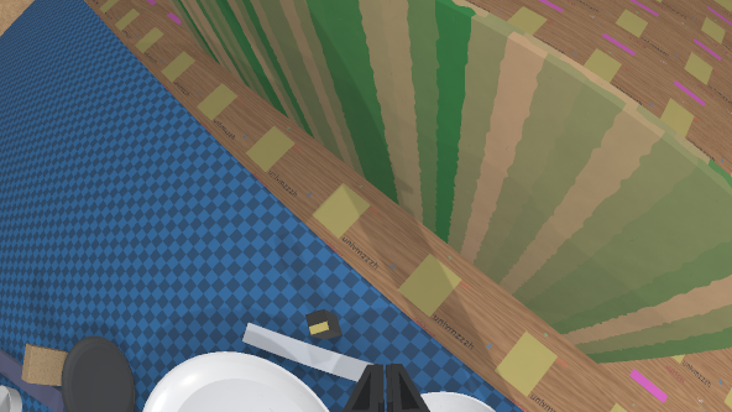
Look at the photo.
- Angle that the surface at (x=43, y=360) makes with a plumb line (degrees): 0
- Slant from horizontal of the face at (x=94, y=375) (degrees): 0
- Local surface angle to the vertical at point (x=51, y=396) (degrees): 89
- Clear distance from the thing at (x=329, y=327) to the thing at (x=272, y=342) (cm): 0.9
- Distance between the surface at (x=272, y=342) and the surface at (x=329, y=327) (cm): 8.6
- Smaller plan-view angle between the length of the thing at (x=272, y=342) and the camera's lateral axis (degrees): 17
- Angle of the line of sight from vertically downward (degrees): 24
